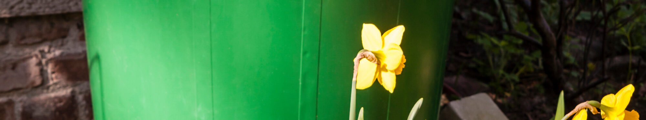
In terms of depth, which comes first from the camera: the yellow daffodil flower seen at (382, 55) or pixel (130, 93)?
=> yellow daffodil flower seen at (382, 55)
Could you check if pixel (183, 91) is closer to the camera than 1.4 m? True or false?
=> True
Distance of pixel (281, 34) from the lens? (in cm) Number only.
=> 88.7
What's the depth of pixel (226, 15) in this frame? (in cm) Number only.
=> 87.7
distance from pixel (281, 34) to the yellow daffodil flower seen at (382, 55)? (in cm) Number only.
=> 15.9
